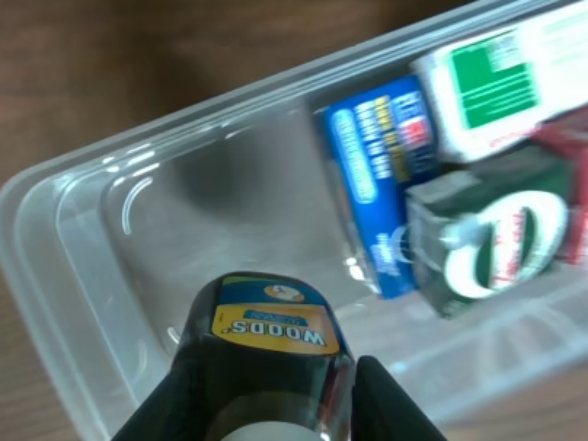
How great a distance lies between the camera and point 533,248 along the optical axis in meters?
0.212

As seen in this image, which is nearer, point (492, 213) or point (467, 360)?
point (492, 213)

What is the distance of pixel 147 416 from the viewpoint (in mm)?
68

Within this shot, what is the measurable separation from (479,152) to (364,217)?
0.189 ft

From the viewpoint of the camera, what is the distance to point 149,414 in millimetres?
69

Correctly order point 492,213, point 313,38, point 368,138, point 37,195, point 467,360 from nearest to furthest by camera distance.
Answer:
1. point 37,195
2. point 492,213
3. point 368,138
4. point 313,38
5. point 467,360

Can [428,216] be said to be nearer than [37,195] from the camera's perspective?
No

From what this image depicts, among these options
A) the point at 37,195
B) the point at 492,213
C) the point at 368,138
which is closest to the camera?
the point at 37,195

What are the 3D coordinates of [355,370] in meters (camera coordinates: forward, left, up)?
(0.088, -0.011, -0.028)

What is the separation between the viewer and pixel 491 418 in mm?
297

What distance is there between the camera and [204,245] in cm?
24.7

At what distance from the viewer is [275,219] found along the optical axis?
0.828ft

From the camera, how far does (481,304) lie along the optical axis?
0.282 metres

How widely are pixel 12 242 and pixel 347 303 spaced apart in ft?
0.582

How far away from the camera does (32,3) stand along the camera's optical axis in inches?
8.48

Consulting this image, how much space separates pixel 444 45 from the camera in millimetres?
195

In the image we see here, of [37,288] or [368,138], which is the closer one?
[37,288]

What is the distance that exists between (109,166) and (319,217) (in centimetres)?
11.2

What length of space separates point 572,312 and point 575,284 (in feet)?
0.063

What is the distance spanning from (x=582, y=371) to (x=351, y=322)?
0.517 feet

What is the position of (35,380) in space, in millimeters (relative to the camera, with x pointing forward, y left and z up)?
(238, 135, -84)

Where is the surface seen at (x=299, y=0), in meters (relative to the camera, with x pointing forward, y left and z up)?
(0.241, -0.002, 0.112)

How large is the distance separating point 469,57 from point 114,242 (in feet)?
0.610
